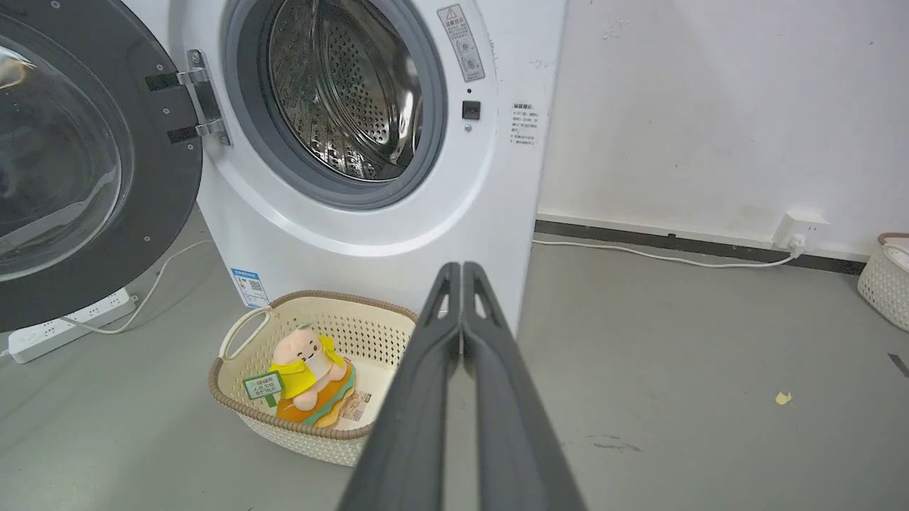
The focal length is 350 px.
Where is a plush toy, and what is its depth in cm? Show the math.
Location: (317, 373)
Edges: (272, 364), (353, 385)
Size in pixels = sqrt((353 - 272)^2 + (385 - 364)^2) = 84 px
Physical size ≈ 14.0 cm
Depth = focal length * physical size / size in pixels = 350 * 14.0 / 84 = 58.3 cm
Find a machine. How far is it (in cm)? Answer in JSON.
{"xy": [342, 116], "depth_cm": 81.9}
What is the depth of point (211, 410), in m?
0.61
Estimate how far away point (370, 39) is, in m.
0.76
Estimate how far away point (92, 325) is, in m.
0.77
